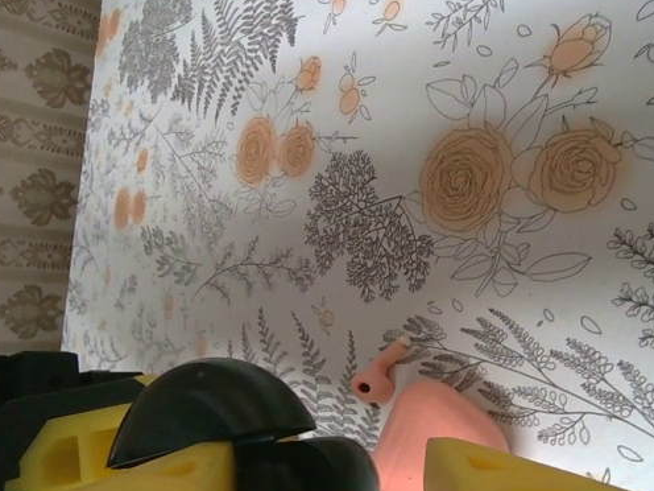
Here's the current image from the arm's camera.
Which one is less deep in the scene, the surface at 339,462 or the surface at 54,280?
the surface at 339,462

